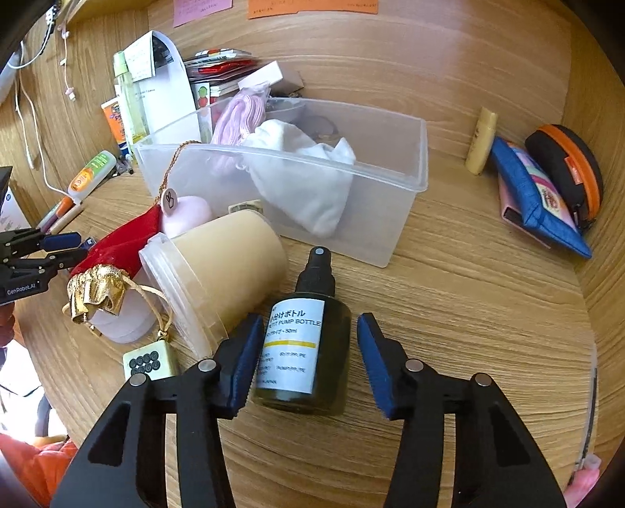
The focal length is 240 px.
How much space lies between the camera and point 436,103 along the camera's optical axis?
264 millimetres

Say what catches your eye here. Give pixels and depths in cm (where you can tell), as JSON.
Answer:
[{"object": "white cloth pouch", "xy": [309, 172], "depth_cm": 13.1}, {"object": "cream lidded tub", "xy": [219, 281], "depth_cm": 10.2}, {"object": "clear plastic storage bin", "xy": [402, 184]}, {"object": "white label", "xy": [303, 344], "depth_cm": 9.2}]

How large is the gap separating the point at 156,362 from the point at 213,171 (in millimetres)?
137

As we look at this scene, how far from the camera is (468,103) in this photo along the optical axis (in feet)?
0.78

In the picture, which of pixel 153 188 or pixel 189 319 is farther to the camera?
pixel 153 188

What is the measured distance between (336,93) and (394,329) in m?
0.35

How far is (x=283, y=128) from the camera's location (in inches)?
7.02

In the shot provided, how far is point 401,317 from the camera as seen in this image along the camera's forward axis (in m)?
0.14

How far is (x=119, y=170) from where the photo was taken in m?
0.30

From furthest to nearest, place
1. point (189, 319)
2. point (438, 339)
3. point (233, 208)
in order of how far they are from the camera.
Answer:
point (233, 208)
point (438, 339)
point (189, 319)

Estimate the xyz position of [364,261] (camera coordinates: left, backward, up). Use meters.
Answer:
(-0.040, -0.171, -0.002)

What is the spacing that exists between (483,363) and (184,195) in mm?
281

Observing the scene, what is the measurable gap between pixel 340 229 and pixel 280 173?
2.12 inches

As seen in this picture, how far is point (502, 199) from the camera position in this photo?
0.22m

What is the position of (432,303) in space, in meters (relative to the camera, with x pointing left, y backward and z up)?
(-0.085, -0.148, -0.030)

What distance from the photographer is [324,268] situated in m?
0.13

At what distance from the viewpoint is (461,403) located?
5.8 centimetres

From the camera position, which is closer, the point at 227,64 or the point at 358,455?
the point at 358,455
